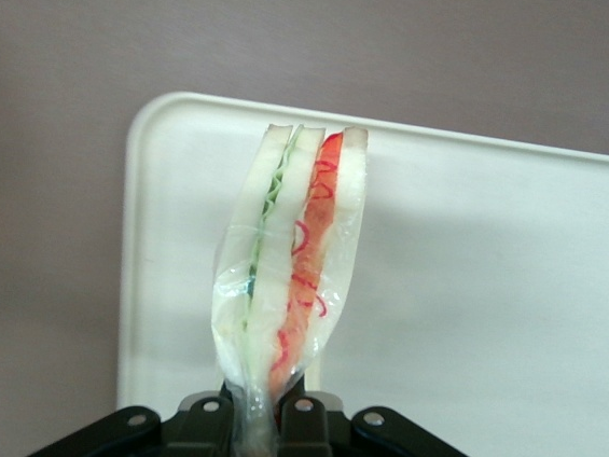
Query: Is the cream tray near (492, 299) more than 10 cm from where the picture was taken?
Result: yep
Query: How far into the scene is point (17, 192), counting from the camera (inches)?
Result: I'd estimate 10.1 in.
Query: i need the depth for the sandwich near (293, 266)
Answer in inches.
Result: Close to 6.1 in.
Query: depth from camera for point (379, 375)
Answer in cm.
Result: Point (379, 375) sits about 27.8 cm away.
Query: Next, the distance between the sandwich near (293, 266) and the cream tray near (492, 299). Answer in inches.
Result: 6.6 in
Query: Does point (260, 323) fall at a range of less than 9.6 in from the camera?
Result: yep
